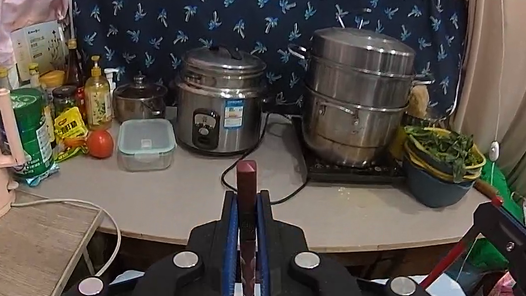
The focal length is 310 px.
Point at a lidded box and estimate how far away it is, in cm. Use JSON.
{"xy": [146, 145], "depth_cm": 73.1}
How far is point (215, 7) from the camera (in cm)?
95.4
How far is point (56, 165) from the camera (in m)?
0.666
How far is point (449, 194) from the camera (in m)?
0.636
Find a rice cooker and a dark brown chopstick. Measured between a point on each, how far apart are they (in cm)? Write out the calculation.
Rice cooker: pixel (223, 102), depth ~ 76.6 cm
Dark brown chopstick: pixel (247, 245), depth ~ 11.9 cm
Difference in the image plane ~ 10.8 cm
Depth difference = 76.6 - 11.9 = 64.7 cm
Distance = sqrt(difference in the image plane**2 + depth difference**2) = sqrt(10.8**2 + 64.7**2) = 65.6 cm
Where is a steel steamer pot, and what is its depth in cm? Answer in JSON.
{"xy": [362, 94], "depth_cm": 67.2}
